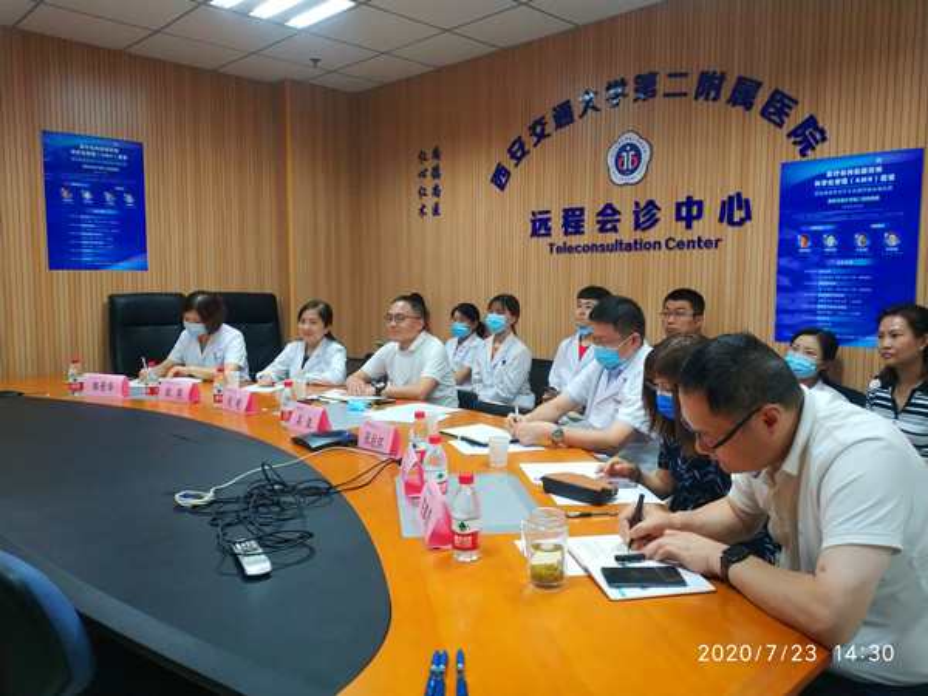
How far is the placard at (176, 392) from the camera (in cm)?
432.0
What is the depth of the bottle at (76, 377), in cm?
436.0
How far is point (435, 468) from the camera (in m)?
2.308
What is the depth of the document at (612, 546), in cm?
180.0
